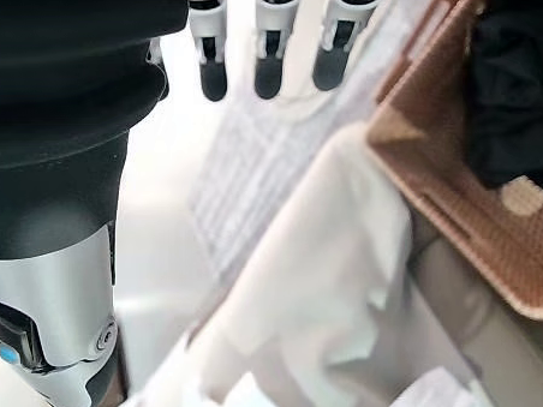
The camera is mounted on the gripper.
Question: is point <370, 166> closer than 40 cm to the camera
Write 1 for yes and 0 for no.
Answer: 0

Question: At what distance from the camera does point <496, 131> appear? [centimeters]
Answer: The depth is 47.7 cm.

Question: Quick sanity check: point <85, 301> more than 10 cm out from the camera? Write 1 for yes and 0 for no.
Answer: 0

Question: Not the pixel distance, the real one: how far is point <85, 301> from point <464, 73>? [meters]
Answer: Best guess: 0.567 m.

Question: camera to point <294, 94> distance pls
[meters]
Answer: The depth is 1.015 m.

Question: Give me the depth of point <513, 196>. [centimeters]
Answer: 51.1 cm, roughly.

